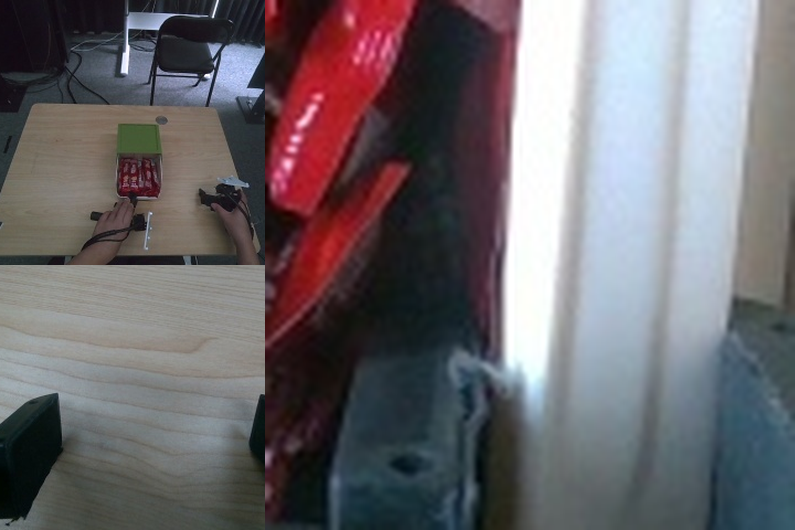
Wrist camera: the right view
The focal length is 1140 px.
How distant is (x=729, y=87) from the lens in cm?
8.9

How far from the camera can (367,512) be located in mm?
74

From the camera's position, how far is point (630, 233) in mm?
86

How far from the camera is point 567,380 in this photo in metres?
0.084

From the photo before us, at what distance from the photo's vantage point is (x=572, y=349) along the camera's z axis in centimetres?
8.4

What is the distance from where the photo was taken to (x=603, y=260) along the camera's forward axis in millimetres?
85
